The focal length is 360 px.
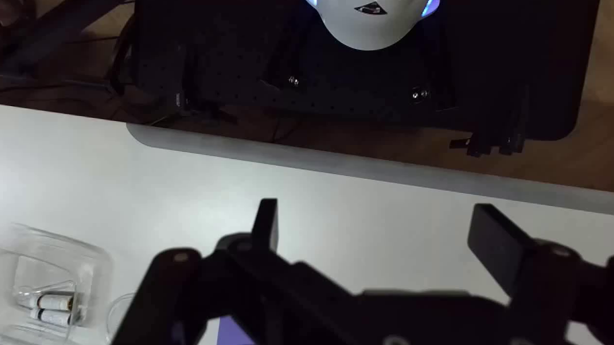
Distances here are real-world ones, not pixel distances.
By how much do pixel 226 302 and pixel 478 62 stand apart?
0.630 meters

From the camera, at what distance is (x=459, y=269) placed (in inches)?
23.33

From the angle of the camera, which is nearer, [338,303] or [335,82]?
[338,303]

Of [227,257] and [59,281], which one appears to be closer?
[227,257]

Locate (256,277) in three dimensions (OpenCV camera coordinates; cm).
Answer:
(-1.4, 2.9, 9.9)

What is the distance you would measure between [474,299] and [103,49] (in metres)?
1.682

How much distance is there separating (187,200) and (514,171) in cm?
120.1

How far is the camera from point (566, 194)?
1.882 feet

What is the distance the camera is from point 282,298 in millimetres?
89

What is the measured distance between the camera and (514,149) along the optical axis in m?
0.523

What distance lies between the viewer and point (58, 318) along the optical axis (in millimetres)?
643

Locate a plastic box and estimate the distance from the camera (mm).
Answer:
[95, 270], 645 mm

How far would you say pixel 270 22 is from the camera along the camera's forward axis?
682mm

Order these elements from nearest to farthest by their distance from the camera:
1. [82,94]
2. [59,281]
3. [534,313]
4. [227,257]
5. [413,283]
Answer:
[534,313], [227,257], [413,283], [59,281], [82,94]

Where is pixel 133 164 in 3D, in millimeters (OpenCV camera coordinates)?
(-303, -14, 627)

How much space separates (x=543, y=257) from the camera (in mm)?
111

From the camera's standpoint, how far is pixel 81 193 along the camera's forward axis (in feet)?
2.093

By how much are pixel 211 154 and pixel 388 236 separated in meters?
0.331
